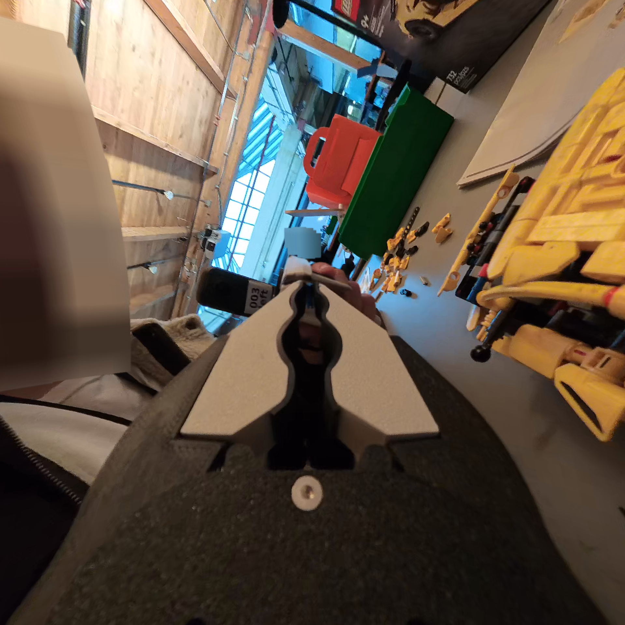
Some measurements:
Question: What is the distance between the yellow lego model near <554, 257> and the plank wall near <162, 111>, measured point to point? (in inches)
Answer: approximately 184.9 inches

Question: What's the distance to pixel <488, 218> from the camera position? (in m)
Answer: approximately 0.187 meters

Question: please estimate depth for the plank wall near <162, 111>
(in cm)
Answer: approximately 342.0 centimeters

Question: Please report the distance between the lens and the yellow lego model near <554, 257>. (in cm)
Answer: approximately 7.4 centimeters

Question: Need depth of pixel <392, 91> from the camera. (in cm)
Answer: approximately 90.8 centimeters

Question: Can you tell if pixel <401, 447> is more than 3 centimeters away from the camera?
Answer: yes

